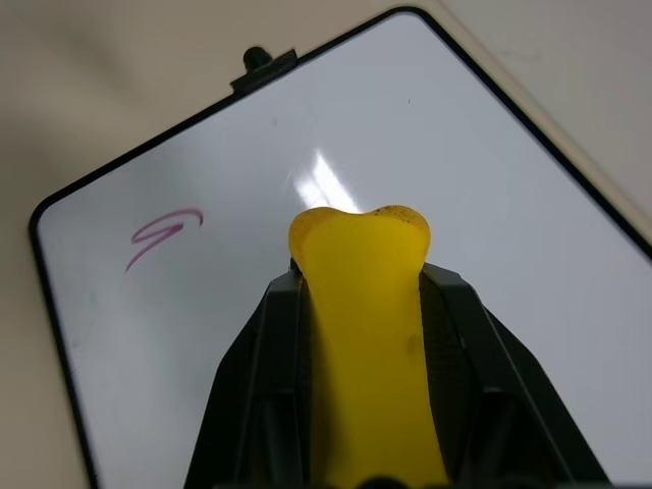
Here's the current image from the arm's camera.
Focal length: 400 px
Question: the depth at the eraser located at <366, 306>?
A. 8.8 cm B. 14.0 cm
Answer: A

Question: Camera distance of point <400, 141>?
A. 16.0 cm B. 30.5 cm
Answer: A

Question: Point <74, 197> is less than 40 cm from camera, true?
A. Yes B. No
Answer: A

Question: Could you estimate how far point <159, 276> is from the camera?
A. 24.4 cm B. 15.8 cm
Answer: B

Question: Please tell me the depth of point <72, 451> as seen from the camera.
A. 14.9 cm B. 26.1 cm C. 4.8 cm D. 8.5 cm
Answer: A

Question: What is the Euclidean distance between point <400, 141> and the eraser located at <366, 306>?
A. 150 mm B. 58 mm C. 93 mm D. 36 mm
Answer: C

